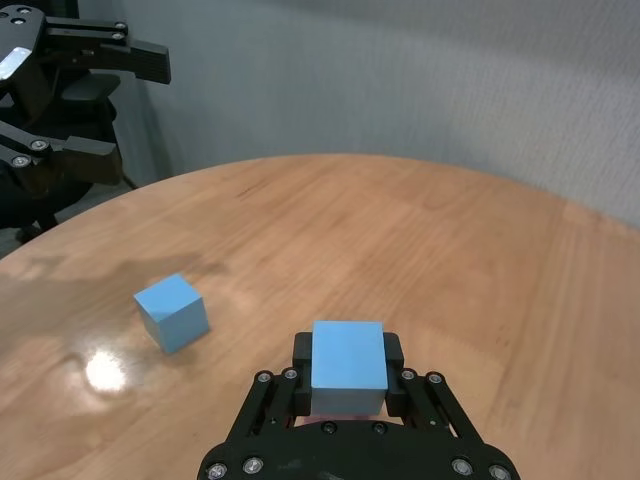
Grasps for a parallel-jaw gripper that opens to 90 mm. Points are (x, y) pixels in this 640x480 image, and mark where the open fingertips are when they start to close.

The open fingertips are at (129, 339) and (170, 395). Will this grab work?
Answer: No

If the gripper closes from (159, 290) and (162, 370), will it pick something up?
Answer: Yes

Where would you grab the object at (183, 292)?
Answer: [[133, 362], [209, 288]]

